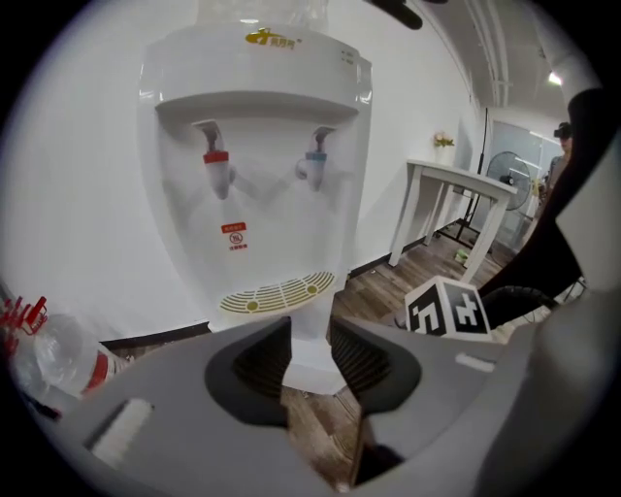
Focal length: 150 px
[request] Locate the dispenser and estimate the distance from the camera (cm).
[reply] <262, 146>, 15.7 cm
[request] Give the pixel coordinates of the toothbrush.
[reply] I can't find the toothbrush in this picture.
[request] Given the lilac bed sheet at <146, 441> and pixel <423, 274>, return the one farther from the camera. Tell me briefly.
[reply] This image doesn't seem to have a lilac bed sheet in it.
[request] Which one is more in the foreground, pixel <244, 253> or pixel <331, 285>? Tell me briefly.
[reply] I'd say pixel <244, 253>.
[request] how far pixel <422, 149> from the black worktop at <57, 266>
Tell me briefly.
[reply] This photo doesn't show any black worktop.
